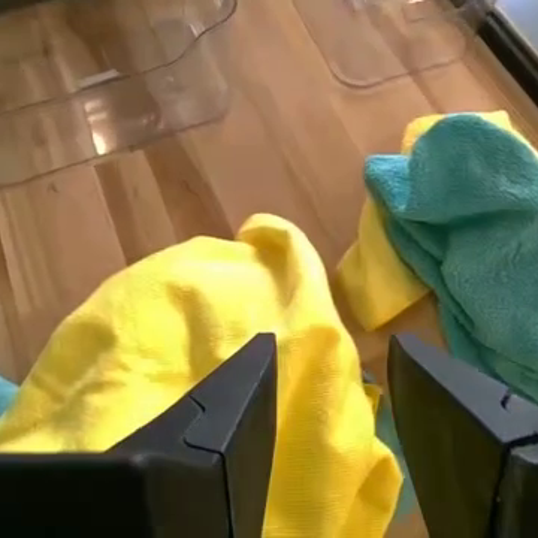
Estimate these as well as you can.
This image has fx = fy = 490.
From the tips of the fingers, how far is it to the yellow towel at 193,344? I need it in inches. Reply in plain English. Answer: 7.8 in.
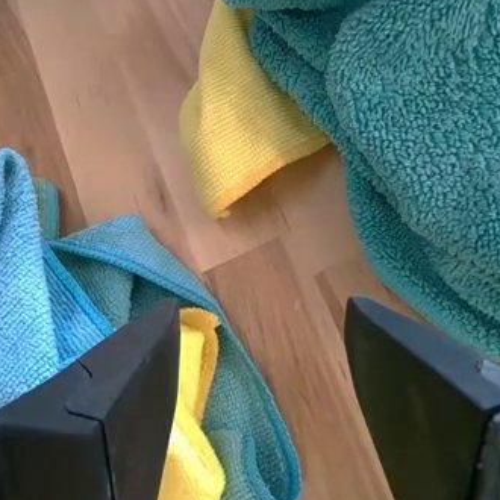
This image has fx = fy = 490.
From the tips of the fingers, how far is it to the teal towel at 487,128? I need it in inches. Reply in plain English. Answer: 4.1 in.
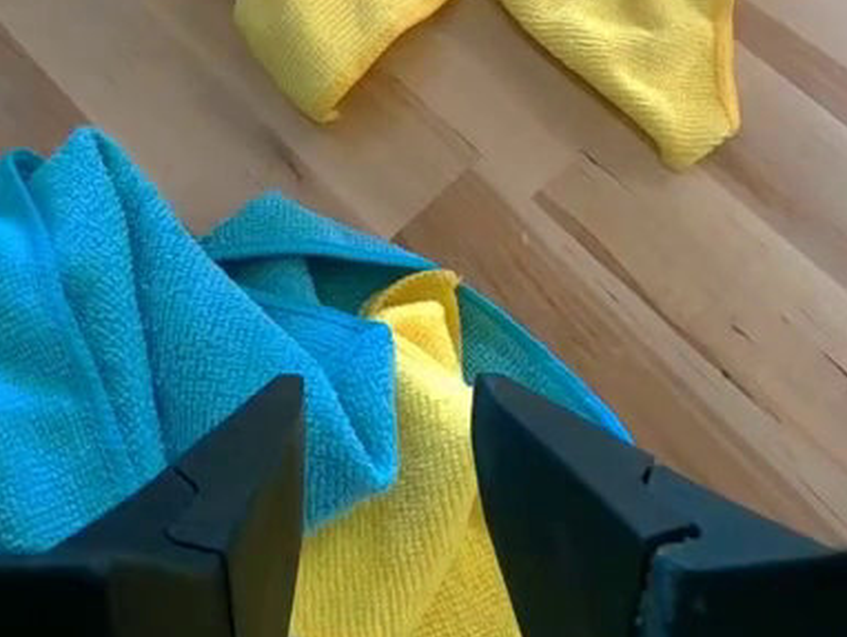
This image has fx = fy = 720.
From the tips of the fingers, how far is it to the teal towel at 29,358? I need it in inches. Reply in plain English. Answer: 3.9 in.
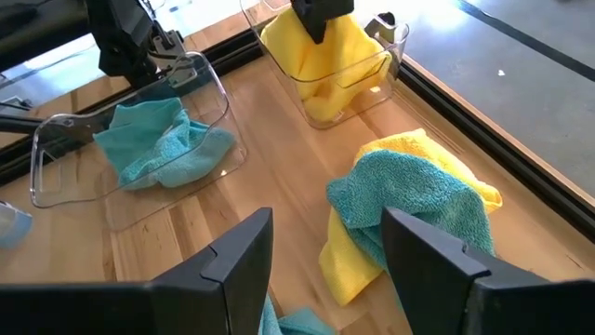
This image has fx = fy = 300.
From the tips of the fingers, how far is it to the towel at 321,65? I need it in inches. Reply in plain English. Answer: 13.7 in.
